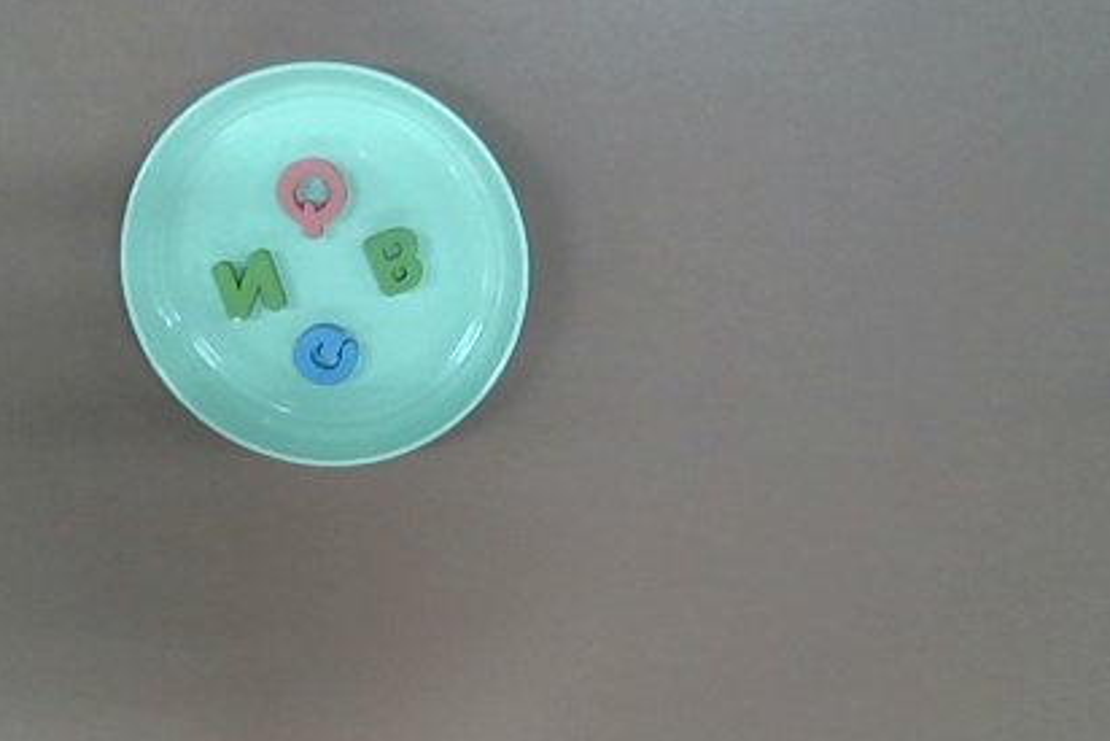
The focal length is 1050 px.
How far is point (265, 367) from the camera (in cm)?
54.2
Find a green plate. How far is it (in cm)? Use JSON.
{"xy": [321, 230], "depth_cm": 51.7}
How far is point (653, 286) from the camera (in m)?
0.53
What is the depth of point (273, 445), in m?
0.54
